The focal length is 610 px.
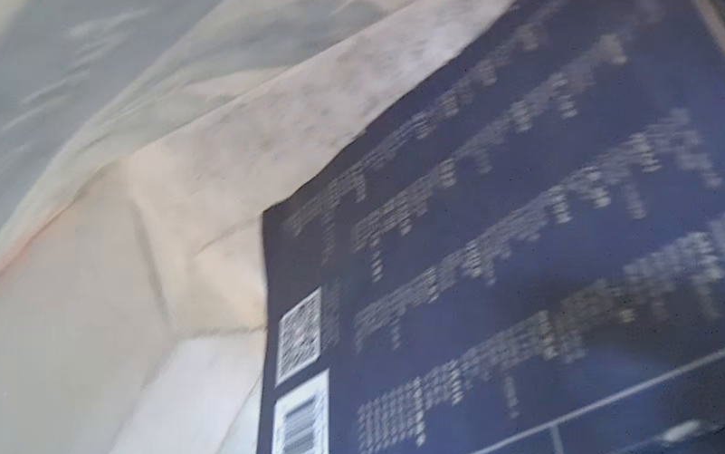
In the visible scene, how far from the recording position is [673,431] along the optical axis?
0.425 ft

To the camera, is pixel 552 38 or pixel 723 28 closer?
pixel 723 28

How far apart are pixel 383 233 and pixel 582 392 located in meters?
0.08

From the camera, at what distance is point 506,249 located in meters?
0.17

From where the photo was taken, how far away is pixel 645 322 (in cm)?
13.8

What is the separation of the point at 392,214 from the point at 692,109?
98 mm

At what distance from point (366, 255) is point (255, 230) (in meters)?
0.07

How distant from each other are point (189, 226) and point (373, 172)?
0.09 metres

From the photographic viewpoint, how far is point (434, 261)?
186mm

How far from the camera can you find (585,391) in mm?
145

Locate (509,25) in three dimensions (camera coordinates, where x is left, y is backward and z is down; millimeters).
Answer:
(-51, -200, -65)

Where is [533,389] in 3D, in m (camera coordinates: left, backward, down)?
(-0.044, -0.155, 0.037)

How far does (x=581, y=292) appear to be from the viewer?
5.95 inches

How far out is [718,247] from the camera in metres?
0.13

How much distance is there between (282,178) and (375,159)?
0.147ft

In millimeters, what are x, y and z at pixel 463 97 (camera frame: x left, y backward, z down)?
(-35, -201, -41)

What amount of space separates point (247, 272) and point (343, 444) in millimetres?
102

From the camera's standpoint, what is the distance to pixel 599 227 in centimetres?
15.2

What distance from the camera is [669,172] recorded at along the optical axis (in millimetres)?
143
